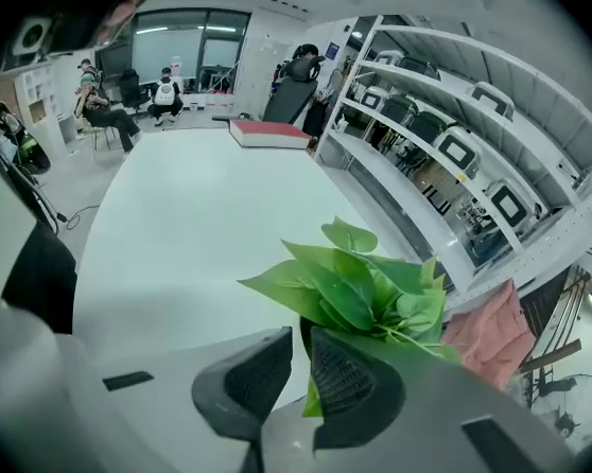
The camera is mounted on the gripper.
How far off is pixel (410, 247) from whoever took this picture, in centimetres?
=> Close to 156.0 centimetres.
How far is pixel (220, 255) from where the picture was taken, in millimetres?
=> That's 237 millimetres.
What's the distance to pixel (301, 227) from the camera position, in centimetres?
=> Estimated at 32.7 centimetres.
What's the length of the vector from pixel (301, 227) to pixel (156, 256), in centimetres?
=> Roughly 26.4 centimetres in a straight line.
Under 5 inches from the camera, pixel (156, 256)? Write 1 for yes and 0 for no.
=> 0
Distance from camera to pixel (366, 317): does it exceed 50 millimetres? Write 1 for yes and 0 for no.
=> 1
